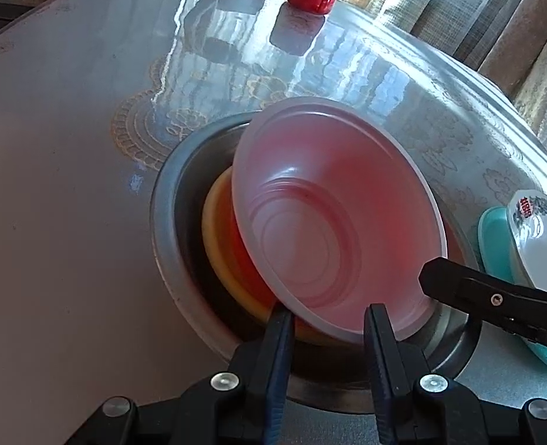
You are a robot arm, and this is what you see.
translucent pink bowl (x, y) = (337, 231)
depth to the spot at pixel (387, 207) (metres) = 0.189
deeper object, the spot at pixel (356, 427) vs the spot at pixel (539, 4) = spot at pixel (539, 4)
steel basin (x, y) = (179, 190)
